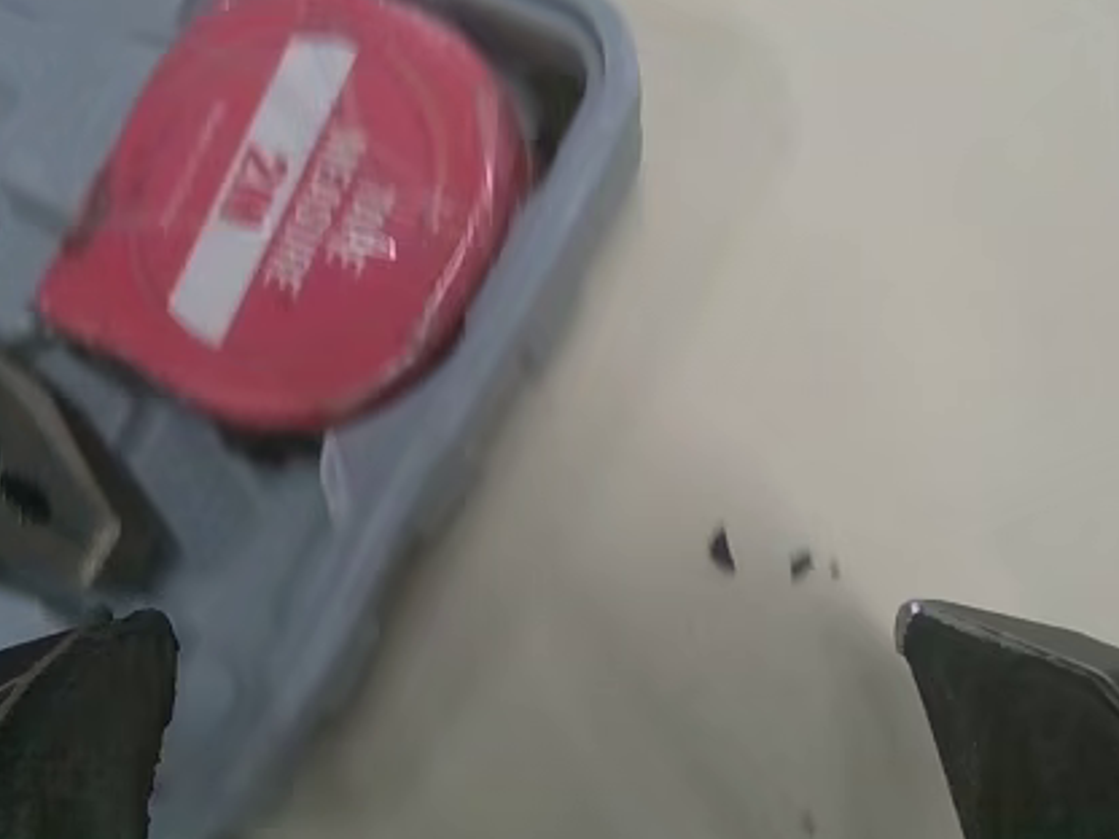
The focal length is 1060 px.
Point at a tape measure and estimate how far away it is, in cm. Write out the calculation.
Position in the image: (313, 184)
Edge pixels: (199, 405), (408, 5)
Size in the image = sqrt((408 - 199)^2 + (405 - 5)^2) = 451 px
True size ≈ 5.5 cm
Distance = focal length * true size / size in the image = 1060 * 5.5 / 451 = 12.9 cm
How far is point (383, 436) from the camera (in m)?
0.126
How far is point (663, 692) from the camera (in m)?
0.127
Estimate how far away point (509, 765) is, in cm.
13.1
